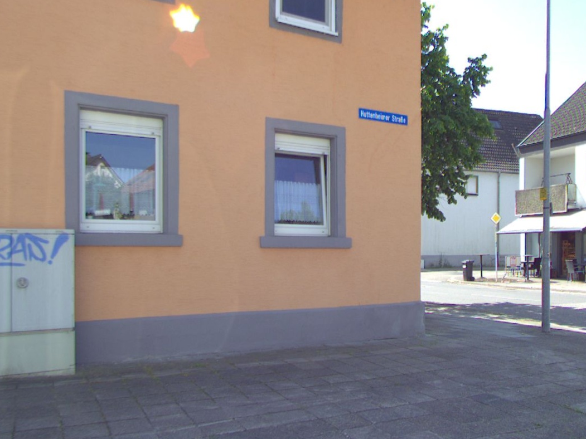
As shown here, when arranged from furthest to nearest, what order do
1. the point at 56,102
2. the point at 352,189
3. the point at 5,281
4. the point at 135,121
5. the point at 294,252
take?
the point at 352,189, the point at 294,252, the point at 135,121, the point at 56,102, the point at 5,281

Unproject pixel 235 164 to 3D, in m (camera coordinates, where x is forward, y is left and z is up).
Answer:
(7.19, 0.73, 0.68)

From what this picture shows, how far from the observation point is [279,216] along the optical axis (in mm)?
7809

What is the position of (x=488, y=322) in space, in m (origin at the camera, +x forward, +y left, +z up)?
(10.15, -3.69, -1.86)

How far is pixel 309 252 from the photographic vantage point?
757cm

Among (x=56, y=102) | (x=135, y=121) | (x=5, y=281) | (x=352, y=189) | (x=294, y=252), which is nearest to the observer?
(x=5, y=281)

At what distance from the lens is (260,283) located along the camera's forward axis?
23.8 ft

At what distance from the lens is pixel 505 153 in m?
41.3

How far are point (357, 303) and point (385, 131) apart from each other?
252 centimetres

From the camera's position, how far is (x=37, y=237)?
5.69 m

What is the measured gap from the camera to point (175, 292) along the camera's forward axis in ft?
22.2

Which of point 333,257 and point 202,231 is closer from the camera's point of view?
point 202,231

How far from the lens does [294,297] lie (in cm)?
747

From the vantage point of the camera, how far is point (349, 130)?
798 centimetres

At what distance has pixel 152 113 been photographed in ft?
22.1

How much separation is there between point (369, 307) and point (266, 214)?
203 centimetres

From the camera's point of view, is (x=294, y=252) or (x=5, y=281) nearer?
(x=5, y=281)

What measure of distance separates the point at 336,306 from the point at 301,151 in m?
2.18

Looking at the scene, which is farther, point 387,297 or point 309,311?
point 387,297

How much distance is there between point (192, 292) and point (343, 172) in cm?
268

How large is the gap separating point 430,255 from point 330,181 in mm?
31508

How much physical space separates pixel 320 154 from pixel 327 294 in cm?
197

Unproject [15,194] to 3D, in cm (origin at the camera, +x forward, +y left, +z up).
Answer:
(607, 293, 25)
